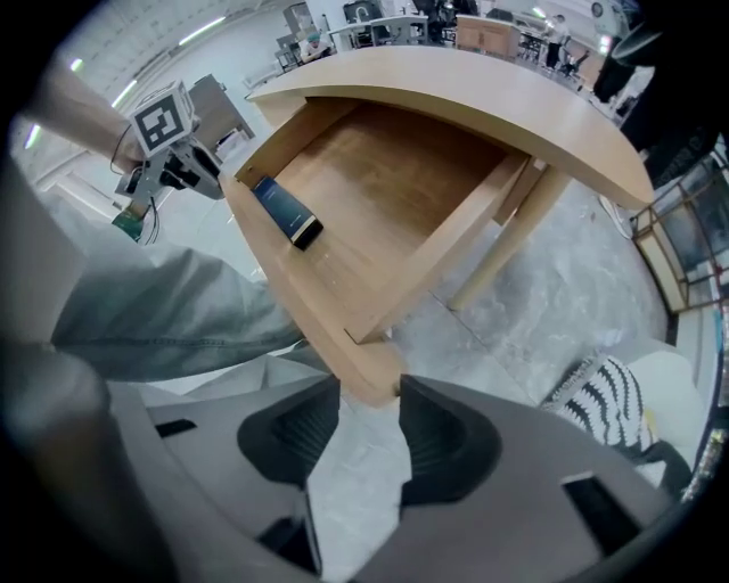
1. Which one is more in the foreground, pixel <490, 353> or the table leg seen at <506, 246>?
the table leg seen at <506, 246>
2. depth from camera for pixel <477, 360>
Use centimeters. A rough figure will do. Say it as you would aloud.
forty-two centimetres
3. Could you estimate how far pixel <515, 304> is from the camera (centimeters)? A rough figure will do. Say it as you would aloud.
forty-two centimetres
